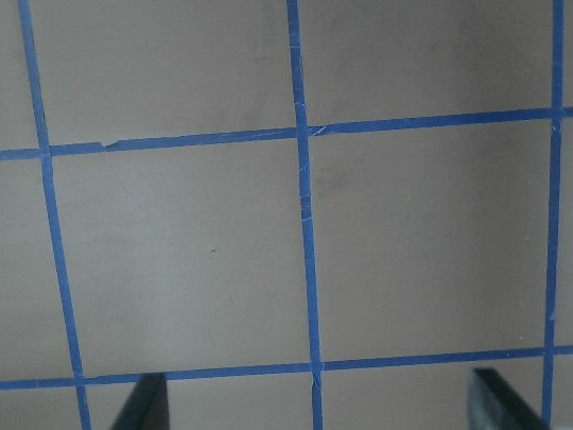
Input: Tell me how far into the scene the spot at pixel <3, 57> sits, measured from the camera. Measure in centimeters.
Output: 44.8 cm
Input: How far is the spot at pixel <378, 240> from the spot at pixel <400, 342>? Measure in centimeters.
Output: 11.0 cm
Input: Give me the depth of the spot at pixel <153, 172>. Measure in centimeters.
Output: 47.1 cm
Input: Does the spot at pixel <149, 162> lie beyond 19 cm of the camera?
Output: yes
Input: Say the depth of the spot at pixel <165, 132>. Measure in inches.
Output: 18.2 in
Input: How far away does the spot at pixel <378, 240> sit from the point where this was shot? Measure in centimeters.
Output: 48.5 cm
